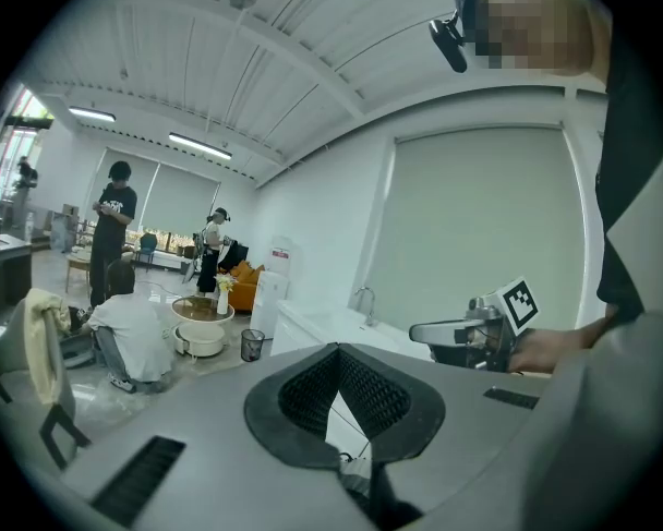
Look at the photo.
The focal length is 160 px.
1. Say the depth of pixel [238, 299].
approx. 234.0 cm
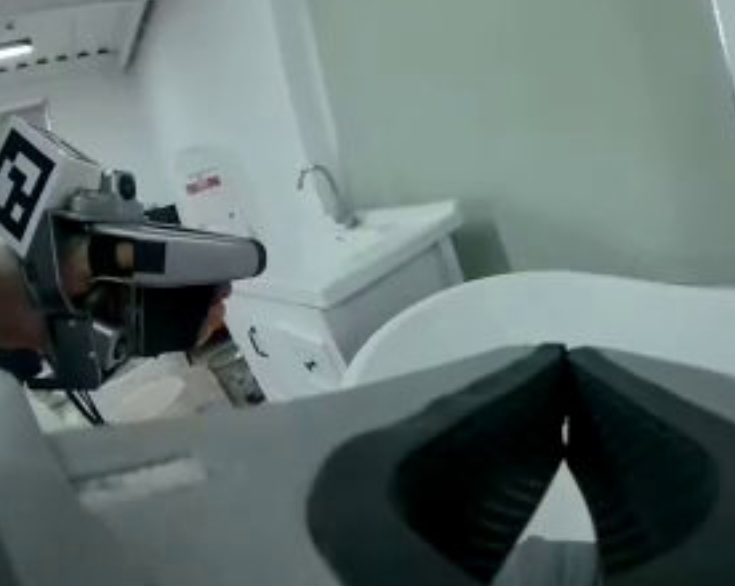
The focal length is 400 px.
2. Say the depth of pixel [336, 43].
approx. 158.5 cm
